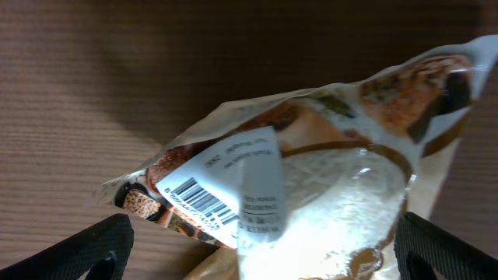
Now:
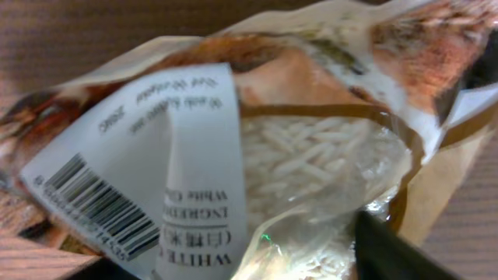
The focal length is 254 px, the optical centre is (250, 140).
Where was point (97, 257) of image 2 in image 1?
on the gripper
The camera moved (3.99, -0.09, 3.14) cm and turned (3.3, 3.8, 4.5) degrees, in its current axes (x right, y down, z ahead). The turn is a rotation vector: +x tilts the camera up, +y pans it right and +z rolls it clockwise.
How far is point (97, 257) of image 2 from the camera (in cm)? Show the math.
Same point in image 1: it moves with the camera, so can't triangulate
Depth ≈ 6.9 cm
